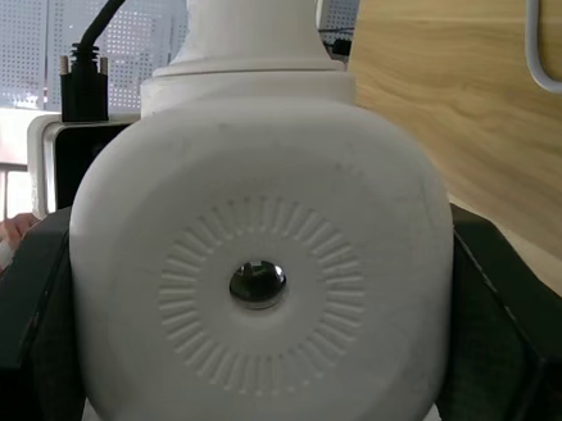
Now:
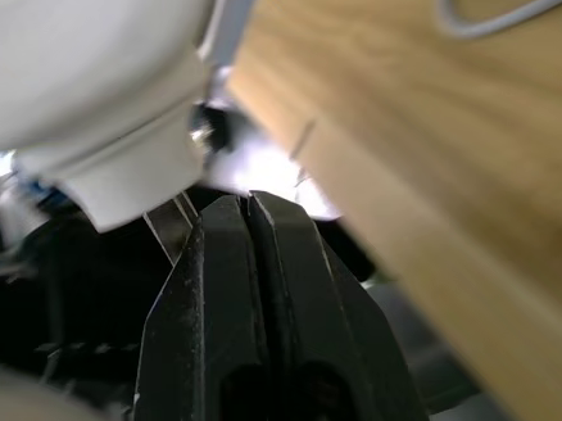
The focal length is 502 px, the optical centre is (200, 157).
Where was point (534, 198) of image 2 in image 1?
out of view
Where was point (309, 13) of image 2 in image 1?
[401, 86]
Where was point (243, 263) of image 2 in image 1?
on the gripper
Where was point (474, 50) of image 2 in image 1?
out of view
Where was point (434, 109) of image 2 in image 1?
[547, 167]
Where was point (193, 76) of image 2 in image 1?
moved
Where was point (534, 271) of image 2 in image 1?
out of view
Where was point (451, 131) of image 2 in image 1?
out of view
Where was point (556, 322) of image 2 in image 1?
out of view
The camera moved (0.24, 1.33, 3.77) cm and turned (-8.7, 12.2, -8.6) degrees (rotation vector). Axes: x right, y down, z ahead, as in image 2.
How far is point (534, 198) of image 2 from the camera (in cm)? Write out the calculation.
Match in image 1: out of view, so can't triangulate
Depth by eye: about 24.6 cm
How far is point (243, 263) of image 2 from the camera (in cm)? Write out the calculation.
Match in image 1: it moves with the camera, so can't triangulate
Depth by eye: about 7.0 cm
